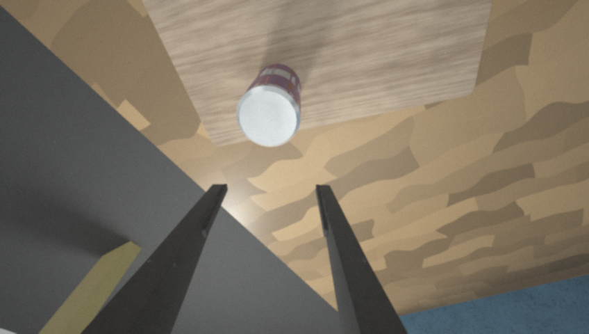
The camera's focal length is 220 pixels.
What's the depth to the can @ [271, 106]? (in centimeters)
22.0
Find the distance between the point at [254, 298] and the camera. (in centimeters)
206.8
Find out if the point at [444, 188] is farther than 100 cm from the camera
No.
Distance from camera: which is greater, the point at [71, 119] or the point at [18, 41]?
point at [71, 119]
